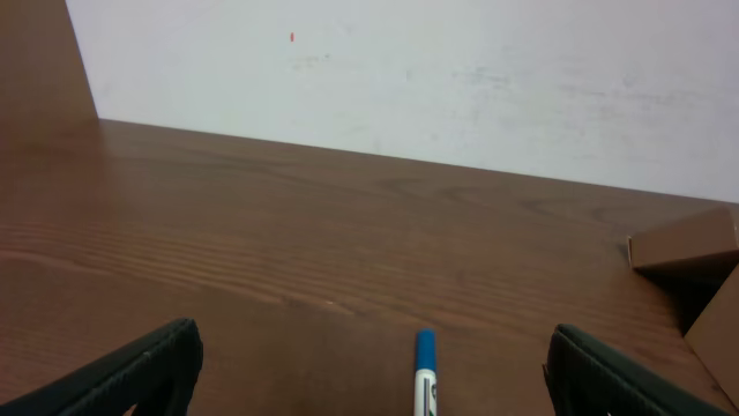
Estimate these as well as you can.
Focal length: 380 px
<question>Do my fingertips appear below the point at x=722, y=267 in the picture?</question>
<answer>Yes.</answer>
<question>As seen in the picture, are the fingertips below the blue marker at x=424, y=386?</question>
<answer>No.</answer>
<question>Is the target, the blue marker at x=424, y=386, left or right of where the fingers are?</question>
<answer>Right!</answer>
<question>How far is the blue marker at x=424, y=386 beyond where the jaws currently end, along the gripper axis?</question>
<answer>The blue marker at x=424, y=386: 10.3 centimeters.</answer>
